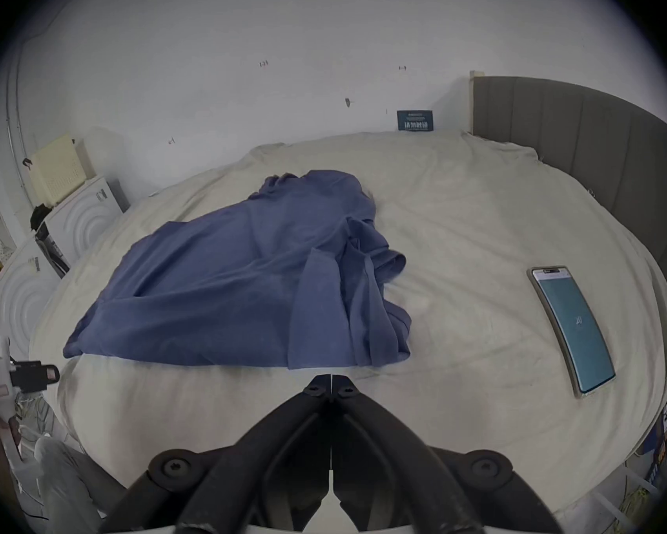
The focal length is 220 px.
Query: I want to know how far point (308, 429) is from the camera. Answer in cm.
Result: about 6.7 cm
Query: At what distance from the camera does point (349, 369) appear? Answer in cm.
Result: about 17.0 cm
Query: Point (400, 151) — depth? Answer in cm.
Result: about 58.6 cm
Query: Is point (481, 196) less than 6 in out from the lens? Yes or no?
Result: no
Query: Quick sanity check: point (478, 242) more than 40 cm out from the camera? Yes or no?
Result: no
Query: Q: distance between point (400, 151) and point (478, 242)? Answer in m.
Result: about 0.450 m
